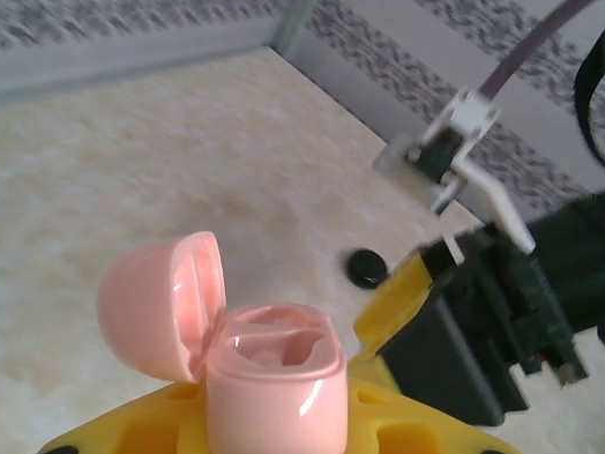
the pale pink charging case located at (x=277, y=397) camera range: 5.7 cm
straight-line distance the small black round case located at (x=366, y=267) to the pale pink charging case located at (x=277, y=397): 43.8 cm
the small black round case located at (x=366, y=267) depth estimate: 48.8 cm
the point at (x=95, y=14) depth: 49.1 cm
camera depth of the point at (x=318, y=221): 53.0 cm
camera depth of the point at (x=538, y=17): 61.9 cm
